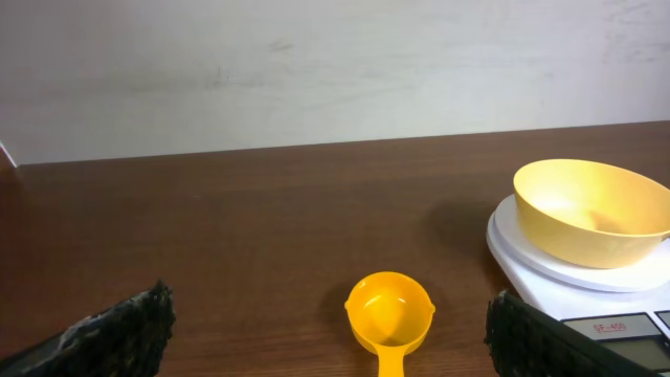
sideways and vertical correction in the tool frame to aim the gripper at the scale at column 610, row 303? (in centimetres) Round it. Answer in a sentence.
In the tool frame, pointing the fingers straight at the scale at column 610, row 303 calls for a shift of 22 centimetres to the right and 12 centimetres down.

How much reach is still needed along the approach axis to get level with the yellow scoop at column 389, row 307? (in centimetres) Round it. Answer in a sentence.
For the fingertips to be even with the yellow scoop at column 389, row 307, the arm must advance 14 centimetres.

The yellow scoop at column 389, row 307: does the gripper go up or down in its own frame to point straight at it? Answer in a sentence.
In the gripper's own frame, pointing straight at the yellow scoop at column 389, row 307 requires the gripper to move down.

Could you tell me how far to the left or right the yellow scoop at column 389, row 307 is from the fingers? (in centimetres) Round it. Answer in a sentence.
With respect to the gripper tips, the lateral displacement of the yellow scoop at column 389, row 307 is 5 centimetres to the right.

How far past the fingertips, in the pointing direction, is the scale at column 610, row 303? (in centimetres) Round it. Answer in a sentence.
Moving straight along its axis, the tool tip reaches the level of the scale at column 610, row 303 after 13 centimetres.

